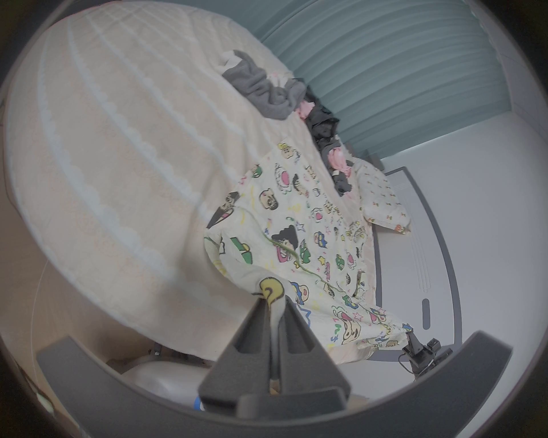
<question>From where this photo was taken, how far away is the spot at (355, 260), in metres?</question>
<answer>0.442 metres</answer>
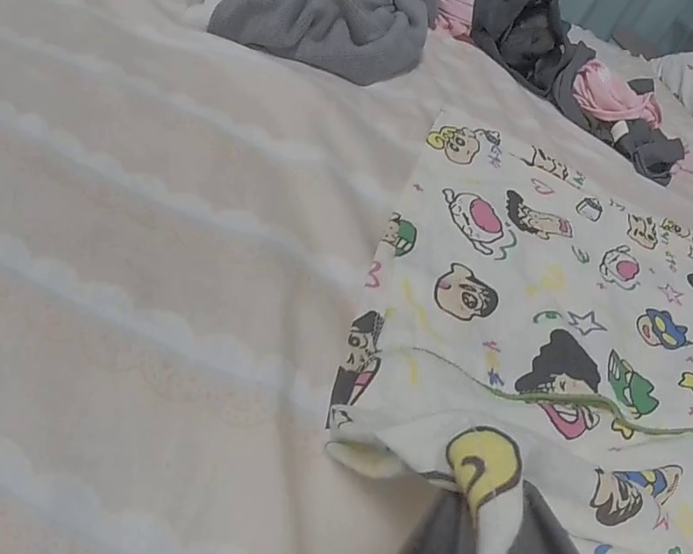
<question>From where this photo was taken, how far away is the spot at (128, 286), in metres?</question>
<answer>0.207 metres</answer>
